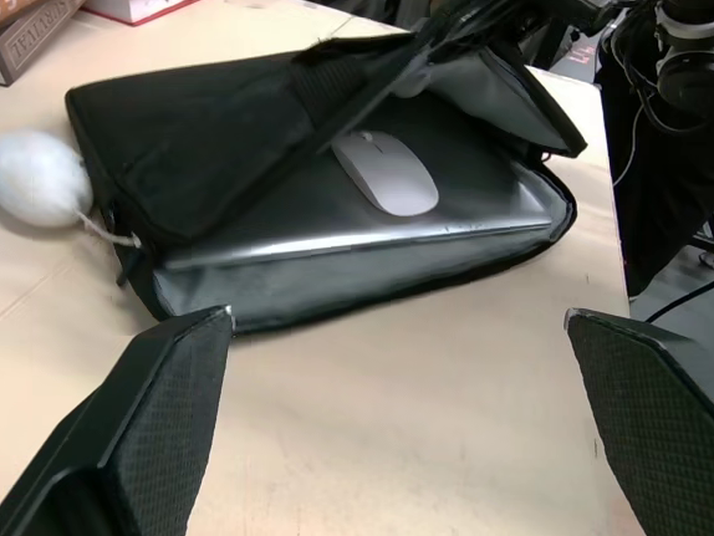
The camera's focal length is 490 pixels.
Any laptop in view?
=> Yes
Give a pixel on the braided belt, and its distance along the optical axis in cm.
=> Not in view
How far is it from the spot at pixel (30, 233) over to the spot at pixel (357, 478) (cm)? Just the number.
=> 26.4
